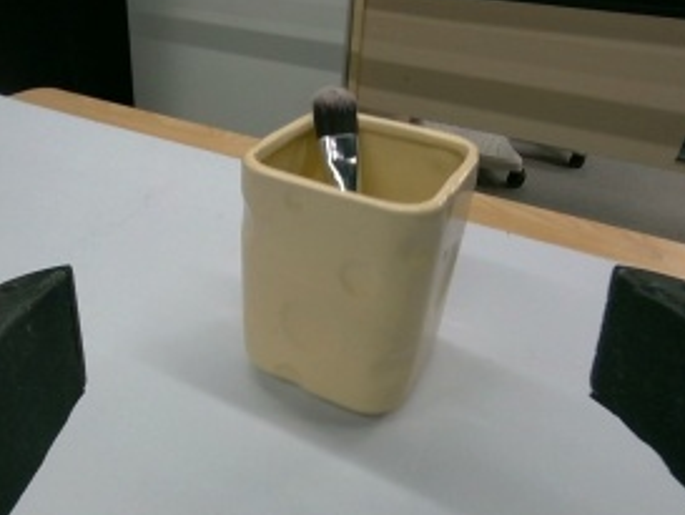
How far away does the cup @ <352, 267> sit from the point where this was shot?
Its depth is about 199 mm.
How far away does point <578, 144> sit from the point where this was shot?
Its depth is about 1347 mm.
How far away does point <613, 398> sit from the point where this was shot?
Its depth is about 93 mm.
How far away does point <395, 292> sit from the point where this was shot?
Its depth is about 201 mm.
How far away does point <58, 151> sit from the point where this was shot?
Its depth is about 454 mm.
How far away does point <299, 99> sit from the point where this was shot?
Its depth is about 1577 mm.
